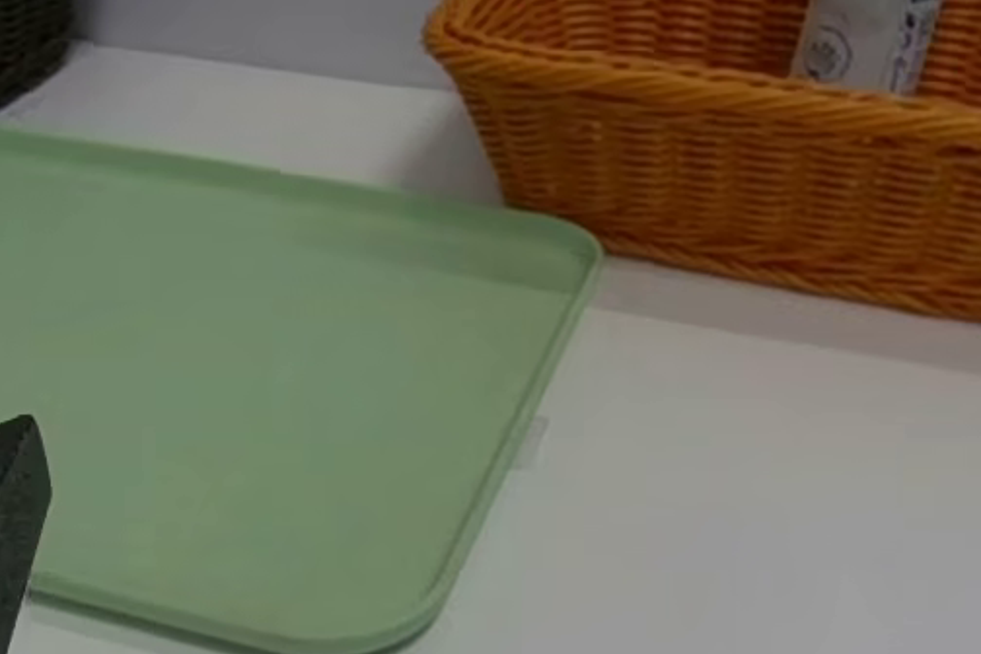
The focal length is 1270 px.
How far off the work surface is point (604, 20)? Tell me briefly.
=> Its height is 2.1 inches.
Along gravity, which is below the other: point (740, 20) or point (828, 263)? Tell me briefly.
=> Point (828, 263) is lower.
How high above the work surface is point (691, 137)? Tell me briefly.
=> It's 2.5 inches up.
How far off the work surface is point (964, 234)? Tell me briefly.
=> It's 1.6 inches up.
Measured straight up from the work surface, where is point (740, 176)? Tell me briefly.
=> Its height is 2.0 inches.
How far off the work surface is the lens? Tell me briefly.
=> It's 9.0 inches up.
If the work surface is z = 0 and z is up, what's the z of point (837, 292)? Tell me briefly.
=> Its height is 0.0 inches.
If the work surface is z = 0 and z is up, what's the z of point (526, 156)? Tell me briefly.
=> It's 1.6 inches up.
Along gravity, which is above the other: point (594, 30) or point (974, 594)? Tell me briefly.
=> It's point (594, 30).
